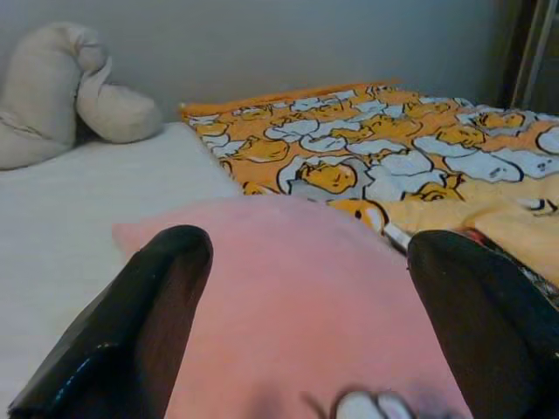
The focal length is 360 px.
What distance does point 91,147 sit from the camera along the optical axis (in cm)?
93.6

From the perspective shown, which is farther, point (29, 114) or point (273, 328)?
point (29, 114)

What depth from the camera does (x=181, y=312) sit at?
8.2 cm

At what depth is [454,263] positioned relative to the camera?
0.267 feet

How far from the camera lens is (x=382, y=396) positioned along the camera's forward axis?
15.3 cm

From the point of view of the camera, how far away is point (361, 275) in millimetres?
221

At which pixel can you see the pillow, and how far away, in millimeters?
(288,296), 201 millimeters

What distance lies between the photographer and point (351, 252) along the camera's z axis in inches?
9.58

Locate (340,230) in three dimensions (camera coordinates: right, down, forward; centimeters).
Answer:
(4.4, 1.5, 27.3)

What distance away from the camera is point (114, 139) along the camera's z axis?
0.943 metres

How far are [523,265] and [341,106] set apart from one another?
0.815 meters

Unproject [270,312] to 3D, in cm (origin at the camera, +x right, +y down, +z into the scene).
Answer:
(-0.7, 5.5, 19.3)

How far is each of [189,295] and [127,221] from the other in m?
0.542

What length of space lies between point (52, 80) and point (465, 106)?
106.2 centimetres

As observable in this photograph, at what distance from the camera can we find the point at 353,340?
0.177 meters

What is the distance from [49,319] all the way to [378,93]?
3.583 ft

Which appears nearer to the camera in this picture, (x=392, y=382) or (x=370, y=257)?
(x=392, y=382)
